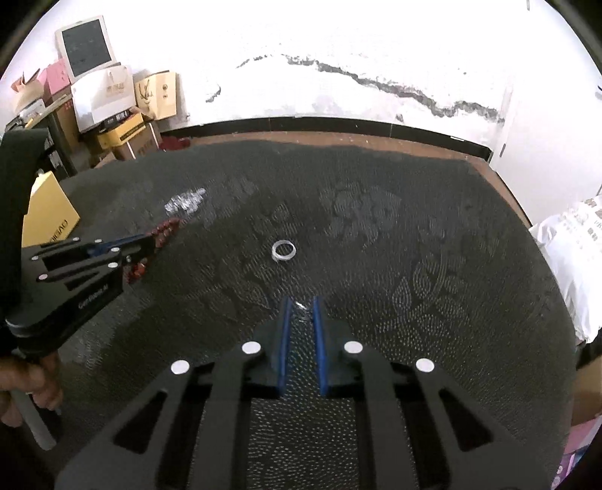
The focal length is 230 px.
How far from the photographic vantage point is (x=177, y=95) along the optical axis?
1178mm

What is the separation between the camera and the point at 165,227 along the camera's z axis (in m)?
0.218

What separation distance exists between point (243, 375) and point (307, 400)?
8.4cm

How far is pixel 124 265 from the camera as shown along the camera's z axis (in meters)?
0.125

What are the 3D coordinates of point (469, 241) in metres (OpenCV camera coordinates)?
(0.178, -0.006, 0.199)

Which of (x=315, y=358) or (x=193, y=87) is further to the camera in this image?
(x=193, y=87)

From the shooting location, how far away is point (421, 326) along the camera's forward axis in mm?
150

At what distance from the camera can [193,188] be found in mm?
269

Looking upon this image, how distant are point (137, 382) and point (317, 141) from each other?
1.377 meters

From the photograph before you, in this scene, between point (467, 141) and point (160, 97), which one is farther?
point (467, 141)

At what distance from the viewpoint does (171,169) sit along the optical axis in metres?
0.311

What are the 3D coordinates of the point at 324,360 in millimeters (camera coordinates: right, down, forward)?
(8, 41, 76)

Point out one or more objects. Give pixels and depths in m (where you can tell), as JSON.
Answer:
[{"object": "red beads", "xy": [166, 229], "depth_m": 0.219}, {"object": "silver ring", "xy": [284, 251]}, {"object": "yellow box", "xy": [49, 215]}]

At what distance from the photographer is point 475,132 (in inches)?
42.96

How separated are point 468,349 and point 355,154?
0.279 metres

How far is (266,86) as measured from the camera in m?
1.151

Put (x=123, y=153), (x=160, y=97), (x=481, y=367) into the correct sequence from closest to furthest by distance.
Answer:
(x=481, y=367) → (x=123, y=153) → (x=160, y=97)

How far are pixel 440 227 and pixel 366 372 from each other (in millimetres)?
204
